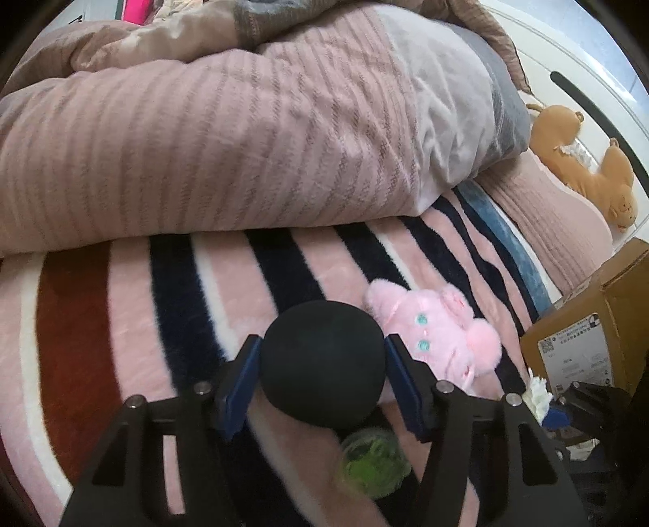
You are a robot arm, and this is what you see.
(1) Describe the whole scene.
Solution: A bed with a multicoloured striped blanket has a thick pink and grey cover heaped on it, and a pink stuffed animal and a small clear container with green contents lie on the stripes. Tan plush toys and a labelled cardboard box are over on the right. Black gripper parts and a dark rounded object fill the lower part of the view.
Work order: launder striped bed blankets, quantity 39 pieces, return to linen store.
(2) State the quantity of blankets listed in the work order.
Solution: 39 pieces
(3) Is it more than 24 centimeters from the camera to the striped blanket located at x=122, y=308?
Solution: No
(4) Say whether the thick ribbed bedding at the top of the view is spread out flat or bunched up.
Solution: It is bunched up in a thick heap.
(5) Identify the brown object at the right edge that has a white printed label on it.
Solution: It is a cardboard box.
